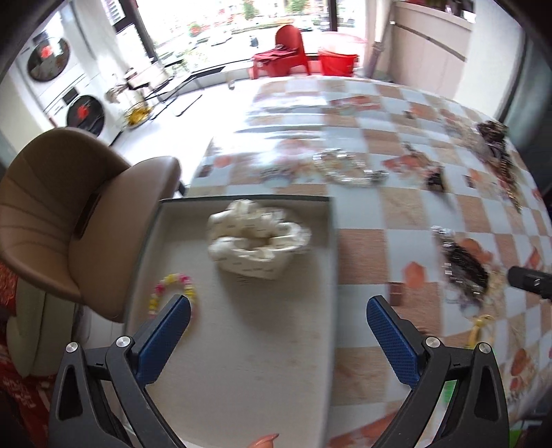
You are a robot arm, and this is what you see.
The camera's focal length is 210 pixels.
Measure how far the white scrunchie at (252, 238) and the tray at (250, 369) are from each other.
[A] 251 mm
[B] 127 mm
Answer: [B] 127 mm
how far away is the white scrunchie from the camera in this shot
[A] 203 mm
[B] 440 mm
Answer: [A] 203 mm
Do you know how wide the white scrunchie is?
[A] 345 mm
[B] 173 mm
[C] 87 mm
Answer: [C] 87 mm
Camera-to-tray range?
[A] 171 mm
[B] 122 mm
Answer: [A] 171 mm
